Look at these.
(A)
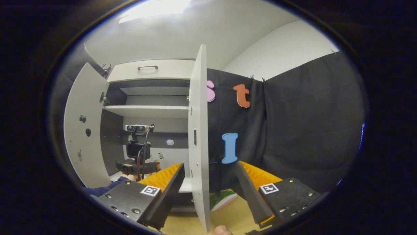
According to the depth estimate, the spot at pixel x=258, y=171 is 0.106 m from the camera.
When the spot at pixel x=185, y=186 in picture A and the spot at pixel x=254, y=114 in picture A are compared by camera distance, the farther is the spot at pixel x=254, y=114 in picture A.
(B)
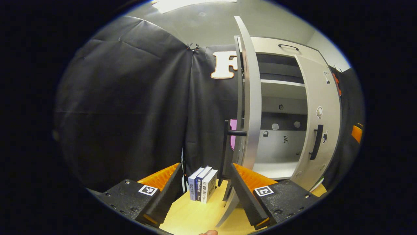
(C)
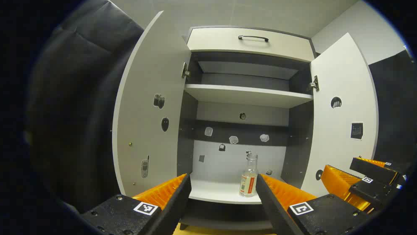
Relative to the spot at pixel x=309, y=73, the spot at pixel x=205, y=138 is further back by 0.277 m.
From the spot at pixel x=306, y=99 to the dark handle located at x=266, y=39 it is 0.308 m.
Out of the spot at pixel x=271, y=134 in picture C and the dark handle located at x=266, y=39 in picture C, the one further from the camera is the spot at pixel x=271, y=134 in picture C.
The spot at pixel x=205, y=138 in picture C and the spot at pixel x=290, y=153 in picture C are 0.432 m apart.
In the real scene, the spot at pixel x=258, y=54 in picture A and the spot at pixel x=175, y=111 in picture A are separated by 1.506 m, point to point.
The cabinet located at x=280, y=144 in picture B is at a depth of 0.511 m.
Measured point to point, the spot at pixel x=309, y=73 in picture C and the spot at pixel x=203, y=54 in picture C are 0.437 m apart.
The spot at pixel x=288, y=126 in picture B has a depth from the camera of 0.495 m.
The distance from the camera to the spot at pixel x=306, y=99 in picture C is 0.400 m.
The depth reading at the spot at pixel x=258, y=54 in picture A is 1.132 m.
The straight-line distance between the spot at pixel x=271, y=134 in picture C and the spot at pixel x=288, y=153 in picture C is 0.145 m.
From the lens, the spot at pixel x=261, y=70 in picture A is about 1.095 m away.
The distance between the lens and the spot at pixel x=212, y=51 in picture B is 0.865 m.
